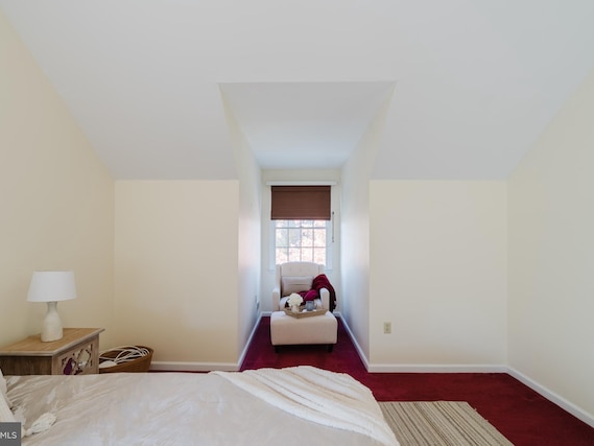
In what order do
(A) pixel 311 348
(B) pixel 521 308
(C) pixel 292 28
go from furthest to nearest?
1. (A) pixel 311 348
2. (B) pixel 521 308
3. (C) pixel 292 28

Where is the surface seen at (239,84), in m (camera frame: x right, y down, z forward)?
(-0.43, -1.03, 2.28)

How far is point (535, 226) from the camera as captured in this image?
280 centimetres

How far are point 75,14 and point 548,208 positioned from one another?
3709 mm

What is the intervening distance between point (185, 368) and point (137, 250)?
126cm

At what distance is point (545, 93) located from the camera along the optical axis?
2439 mm

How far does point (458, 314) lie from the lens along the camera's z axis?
10.4ft

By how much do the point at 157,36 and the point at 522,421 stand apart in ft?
12.0

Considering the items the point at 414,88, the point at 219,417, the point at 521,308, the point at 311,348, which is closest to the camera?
the point at 219,417

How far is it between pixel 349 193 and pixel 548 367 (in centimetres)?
265

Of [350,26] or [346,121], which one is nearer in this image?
[350,26]

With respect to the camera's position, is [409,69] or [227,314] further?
[227,314]

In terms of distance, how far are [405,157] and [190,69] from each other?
1.97 metres

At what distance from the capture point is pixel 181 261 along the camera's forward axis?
3.04 m

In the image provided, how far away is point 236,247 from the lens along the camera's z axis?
305cm

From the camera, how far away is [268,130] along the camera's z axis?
10.6 ft

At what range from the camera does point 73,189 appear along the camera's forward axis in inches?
95.9

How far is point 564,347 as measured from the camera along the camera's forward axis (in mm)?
2495

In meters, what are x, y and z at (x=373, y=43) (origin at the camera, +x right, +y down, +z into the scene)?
(0.49, -1.16, 2.03)

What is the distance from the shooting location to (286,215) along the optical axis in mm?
4997

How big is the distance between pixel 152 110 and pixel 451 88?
2309mm

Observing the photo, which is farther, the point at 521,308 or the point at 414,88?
the point at 521,308

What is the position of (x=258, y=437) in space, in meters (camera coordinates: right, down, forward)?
(-0.14, 0.76, 1.10)
